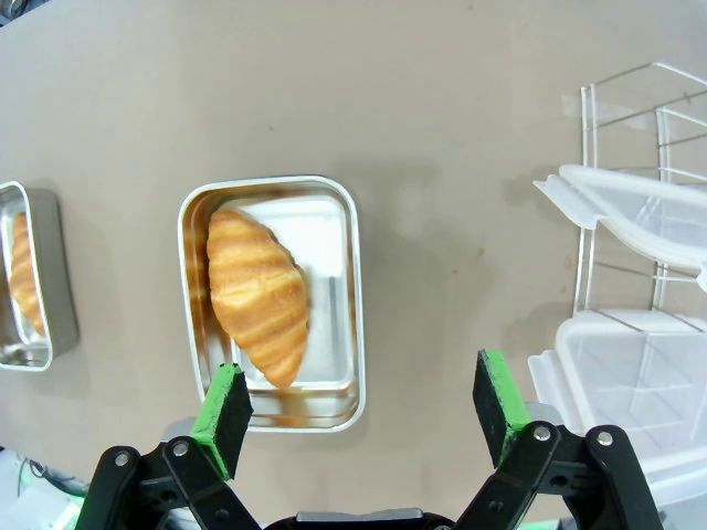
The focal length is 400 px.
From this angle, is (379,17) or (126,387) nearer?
(379,17)

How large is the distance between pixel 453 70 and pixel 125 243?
32.1 centimetres

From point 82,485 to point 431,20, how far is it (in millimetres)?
861

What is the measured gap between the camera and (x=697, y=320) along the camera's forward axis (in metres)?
0.29

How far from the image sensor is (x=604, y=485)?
7.1 centimetres

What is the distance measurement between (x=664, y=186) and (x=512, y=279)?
0.17 meters

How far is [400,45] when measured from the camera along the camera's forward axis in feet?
0.94

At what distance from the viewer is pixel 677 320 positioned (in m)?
0.28

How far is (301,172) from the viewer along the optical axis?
1.011 feet

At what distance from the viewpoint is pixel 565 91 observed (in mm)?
282

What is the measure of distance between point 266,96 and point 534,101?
0.22 meters

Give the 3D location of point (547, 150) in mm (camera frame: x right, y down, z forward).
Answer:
(158, -100, 292)

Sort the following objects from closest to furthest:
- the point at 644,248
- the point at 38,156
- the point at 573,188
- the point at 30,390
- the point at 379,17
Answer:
the point at 644,248 < the point at 573,188 < the point at 379,17 < the point at 38,156 < the point at 30,390

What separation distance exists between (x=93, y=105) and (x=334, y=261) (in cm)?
28.2

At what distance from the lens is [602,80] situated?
0.906 ft

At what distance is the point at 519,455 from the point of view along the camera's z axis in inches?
3.24

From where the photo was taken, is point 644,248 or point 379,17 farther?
point 379,17

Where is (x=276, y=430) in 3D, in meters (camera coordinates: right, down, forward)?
(-0.059, 0.119, 0.287)

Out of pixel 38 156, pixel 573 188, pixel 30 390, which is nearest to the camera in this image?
pixel 573 188

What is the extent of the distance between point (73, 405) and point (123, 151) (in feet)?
0.95

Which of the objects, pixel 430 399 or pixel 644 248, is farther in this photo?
pixel 430 399

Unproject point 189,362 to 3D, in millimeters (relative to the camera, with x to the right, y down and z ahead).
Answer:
(-150, 81, 341)

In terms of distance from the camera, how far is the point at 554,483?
0.09 m
